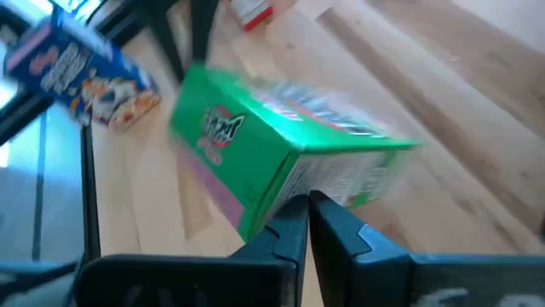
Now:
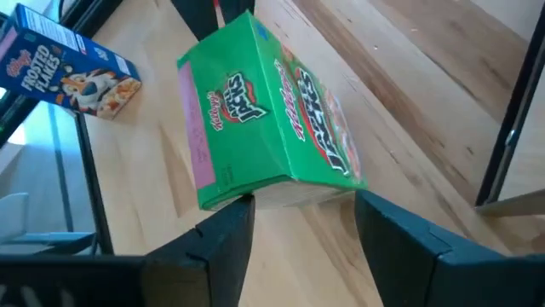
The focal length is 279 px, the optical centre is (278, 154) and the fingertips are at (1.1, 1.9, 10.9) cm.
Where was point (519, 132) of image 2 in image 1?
out of view
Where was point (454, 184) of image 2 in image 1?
[511, 210]
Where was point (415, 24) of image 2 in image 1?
[454, 54]
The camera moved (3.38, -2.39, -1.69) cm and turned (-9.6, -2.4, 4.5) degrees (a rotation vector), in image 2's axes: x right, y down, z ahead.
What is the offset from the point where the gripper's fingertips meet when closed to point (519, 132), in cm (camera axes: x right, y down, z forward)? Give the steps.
In image 1: out of view, so can't triangulate
Depth by eye ≈ 13.1 cm
Right of the camera ≈ 11.5 cm
Down from the camera ≈ -1.0 cm
From the fingertips = (right, down, depth) − fingertips = (11.5, -1.0, 13.1) − (1.1, 1.9, 10.9) = (10.4, -2.9, 2.2) cm
Between the fingers? no
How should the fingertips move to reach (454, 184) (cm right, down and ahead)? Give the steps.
In image 1: (511, 210)
Lens distortion: small
With the camera's turn undone = (511, 210) rotated by (9.6, 2.4, -4.5) degrees = (530, 145)
Disparity in x = 530 − 454 = 76 px
Pixels from centre = 530 − 278 = 252 px
Depth = (focal length × move right − pixels from centre × move ahead) ÷ disparity = (279 × 3.38 − 252 × (-1.69)) ÷ 76 = (943.02 − (-425.88)) ÷ 76 = 1368.9 ÷ 76 = 18.0 cm
Right of the camera ≈ 11.5 cm
Down from the camera ≈ 2.0 cm
From the fingertips = (right, down, depth) − fingertips = (11.5, 2.0, 18.0) − (1.1, 1.9, 10.9) = (10.4, 0.1, 7.1) cm
Between the fingers? no
